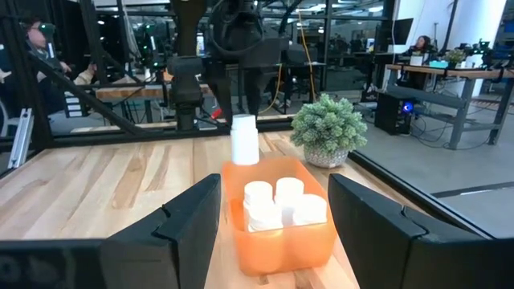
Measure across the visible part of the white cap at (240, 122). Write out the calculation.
Actual size ≈ 3.3 cm
Edges: (232, 122), (255, 122)
Size in the image = 255 − 232 = 23 px
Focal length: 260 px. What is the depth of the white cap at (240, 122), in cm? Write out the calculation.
Distance = focal length × actual size / size in the image = 260 × 3.3 / 23 = 37.3 cm
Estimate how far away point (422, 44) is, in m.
3.421
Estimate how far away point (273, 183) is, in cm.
46.1
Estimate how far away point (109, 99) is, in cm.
149.8
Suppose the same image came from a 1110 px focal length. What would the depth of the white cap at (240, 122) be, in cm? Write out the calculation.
Distance = focal length × actual size / size in the image = 1110 × 3.3 / 23 = 159.3 cm
